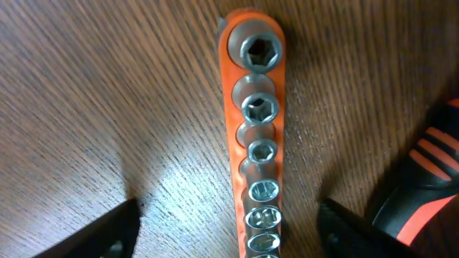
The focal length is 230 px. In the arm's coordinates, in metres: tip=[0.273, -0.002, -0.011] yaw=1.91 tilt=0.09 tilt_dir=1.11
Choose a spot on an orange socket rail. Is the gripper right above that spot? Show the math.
Orange socket rail: pixel (232, 72)
Going straight down, the gripper lands at: (227, 204)
Offset right in the image: about 0.000 m
Offset up in the image: about 0.060 m
Image right, in the arm's axes = (cos(yaw), sin(yaw)) = (cos(1.91), sin(1.91)) = (-0.333, 0.943)
Image up, in the arm's axes = (-sin(yaw), cos(yaw)) = (-0.943, -0.333)
Move = offset right * image right + offset up * image up = 0.000 * (-0.333, 0.943) + 0.060 * (-0.943, -0.333) = (-0.057, -0.020) m
New position = tip + move = (0.273, -0.002) + (-0.057, -0.020) = (0.216, -0.022) m
Distance to move = sqrt((-0.057)^2 + (-0.020)^2) = 0.060 m
Lined up (within 0.02 m)? 0.060 >= 0.02, so no
